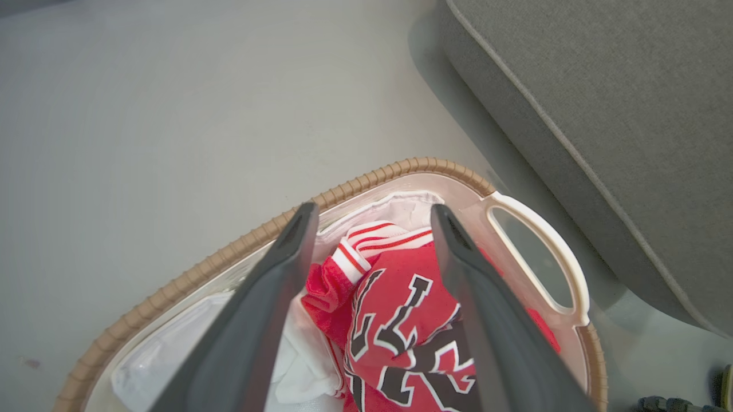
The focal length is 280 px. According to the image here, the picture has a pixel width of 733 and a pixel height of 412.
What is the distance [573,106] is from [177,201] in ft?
1.378

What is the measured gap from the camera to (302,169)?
33.7 centimetres

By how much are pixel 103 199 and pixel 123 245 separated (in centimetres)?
5.2

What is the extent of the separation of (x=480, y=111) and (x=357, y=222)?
33.6cm

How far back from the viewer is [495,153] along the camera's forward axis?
16.78 inches

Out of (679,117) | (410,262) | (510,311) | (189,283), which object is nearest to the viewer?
(510,311)

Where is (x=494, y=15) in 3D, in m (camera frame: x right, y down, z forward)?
(0.136, -0.194, 0.296)

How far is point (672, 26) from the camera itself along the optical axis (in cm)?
19.9

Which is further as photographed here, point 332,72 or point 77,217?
point 332,72

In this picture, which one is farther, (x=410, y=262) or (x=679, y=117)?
(x=679, y=117)

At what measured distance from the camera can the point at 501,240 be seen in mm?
221

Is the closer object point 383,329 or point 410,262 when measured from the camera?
point 383,329

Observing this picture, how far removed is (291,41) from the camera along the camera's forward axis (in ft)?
1.279

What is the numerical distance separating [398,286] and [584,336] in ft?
0.486

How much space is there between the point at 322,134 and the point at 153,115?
19.1 cm

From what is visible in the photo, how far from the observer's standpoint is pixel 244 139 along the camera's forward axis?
328 mm

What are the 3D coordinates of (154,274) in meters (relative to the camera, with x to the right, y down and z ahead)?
(-0.205, 0.077, 0.262)

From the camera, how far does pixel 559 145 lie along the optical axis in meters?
0.314

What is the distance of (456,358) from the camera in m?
0.138

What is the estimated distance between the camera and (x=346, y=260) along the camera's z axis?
0.185 m

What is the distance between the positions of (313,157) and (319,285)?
0.200 metres

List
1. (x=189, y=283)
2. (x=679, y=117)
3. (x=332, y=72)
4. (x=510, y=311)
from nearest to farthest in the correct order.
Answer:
(x=510, y=311) → (x=189, y=283) → (x=679, y=117) → (x=332, y=72)

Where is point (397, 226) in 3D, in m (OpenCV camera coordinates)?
(0.026, 0.026, 0.238)
